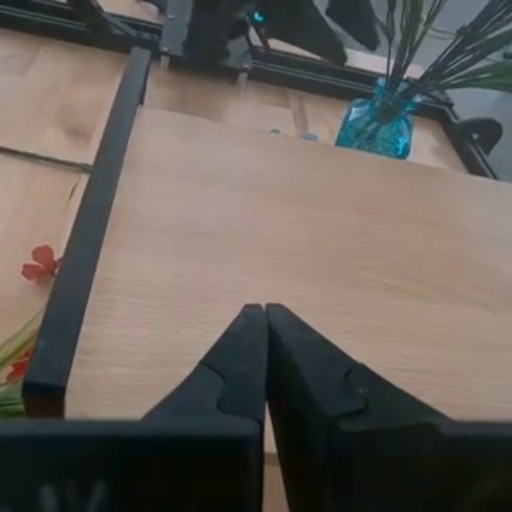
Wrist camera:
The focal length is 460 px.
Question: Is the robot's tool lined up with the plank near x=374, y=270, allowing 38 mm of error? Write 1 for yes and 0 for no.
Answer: 0

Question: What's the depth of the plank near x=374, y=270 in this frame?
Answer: 222 mm

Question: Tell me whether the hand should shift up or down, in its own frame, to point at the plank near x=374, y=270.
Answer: down

